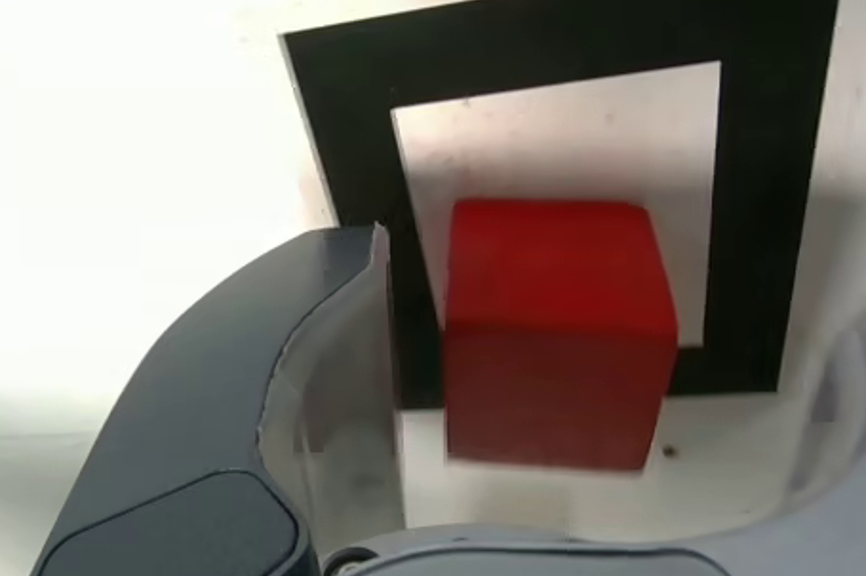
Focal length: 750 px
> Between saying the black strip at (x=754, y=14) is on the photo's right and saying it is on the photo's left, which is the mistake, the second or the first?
the second
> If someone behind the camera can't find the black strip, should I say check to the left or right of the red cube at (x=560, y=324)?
right
